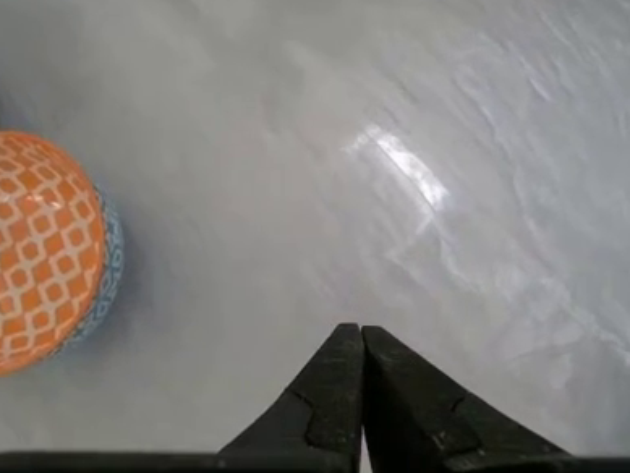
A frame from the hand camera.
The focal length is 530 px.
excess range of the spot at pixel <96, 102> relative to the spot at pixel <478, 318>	1.9 inches
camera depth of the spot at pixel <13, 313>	11.5 inches
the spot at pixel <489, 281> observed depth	10.8 inches
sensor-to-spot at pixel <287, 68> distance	12.2 inches
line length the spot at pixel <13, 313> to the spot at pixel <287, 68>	8.0 inches
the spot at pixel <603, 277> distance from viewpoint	10.6 inches
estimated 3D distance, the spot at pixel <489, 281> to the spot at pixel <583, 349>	2.2 inches
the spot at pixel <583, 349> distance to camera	10.4 inches
